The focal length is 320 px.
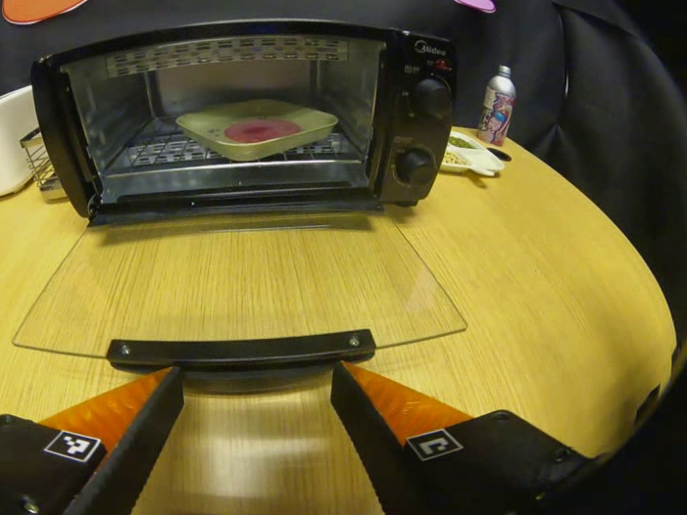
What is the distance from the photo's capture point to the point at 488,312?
0.225 meters

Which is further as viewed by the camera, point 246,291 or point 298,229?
point 298,229

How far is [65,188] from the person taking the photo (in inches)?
7.36

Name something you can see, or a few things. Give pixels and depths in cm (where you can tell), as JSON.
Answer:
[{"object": "wooden table", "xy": [517, 272], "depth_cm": 26.5}, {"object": "small bottle", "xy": [498, 105], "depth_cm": 45.3}, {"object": "black electric oven", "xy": [244, 117], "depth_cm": 30.2}, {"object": "wire rack", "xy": [40, 159]}, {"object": "white divided dish", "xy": [470, 156], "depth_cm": 42.1}]

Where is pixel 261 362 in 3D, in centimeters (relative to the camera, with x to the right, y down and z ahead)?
(-3.9, 6.1, 14.7)

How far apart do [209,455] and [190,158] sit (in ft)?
0.936

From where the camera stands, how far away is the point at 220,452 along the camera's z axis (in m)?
0.127

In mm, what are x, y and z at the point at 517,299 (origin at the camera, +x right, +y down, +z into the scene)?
(154, 41, 239)

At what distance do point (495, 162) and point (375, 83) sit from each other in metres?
0.296

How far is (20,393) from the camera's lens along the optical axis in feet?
0.342

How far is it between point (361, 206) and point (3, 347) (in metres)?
0.345

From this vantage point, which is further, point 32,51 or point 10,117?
point 32,51

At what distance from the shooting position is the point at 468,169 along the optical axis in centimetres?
41.7

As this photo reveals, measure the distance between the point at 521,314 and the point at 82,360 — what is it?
32.7 centimetres

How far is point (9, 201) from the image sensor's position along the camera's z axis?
0.242 meters

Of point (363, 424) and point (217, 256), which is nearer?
point (363, 424)

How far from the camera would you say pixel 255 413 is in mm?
149

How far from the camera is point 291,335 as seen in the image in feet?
0.624
